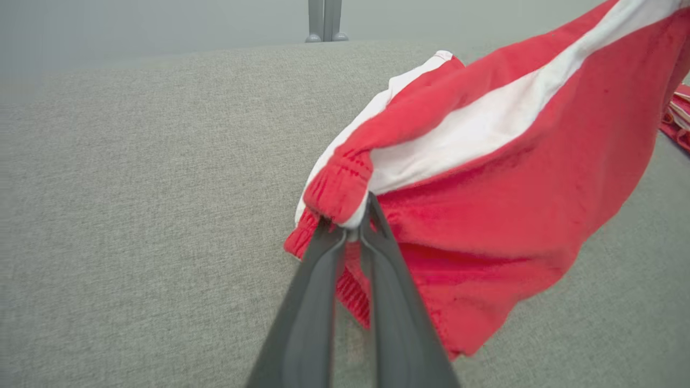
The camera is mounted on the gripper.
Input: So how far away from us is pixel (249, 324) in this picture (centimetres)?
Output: Somewhere near 14.7 cm.
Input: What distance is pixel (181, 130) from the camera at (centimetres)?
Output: 22.2 cm or so.
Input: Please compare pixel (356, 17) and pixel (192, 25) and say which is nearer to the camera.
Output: Pixel (192, 25) is closer.
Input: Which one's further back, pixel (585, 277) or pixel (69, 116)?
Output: Pixel (69, 116) is the farther one.
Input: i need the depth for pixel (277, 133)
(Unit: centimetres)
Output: The depth is 22.8 cm.
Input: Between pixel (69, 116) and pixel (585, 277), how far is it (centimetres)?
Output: Roughly 44.7 cm.
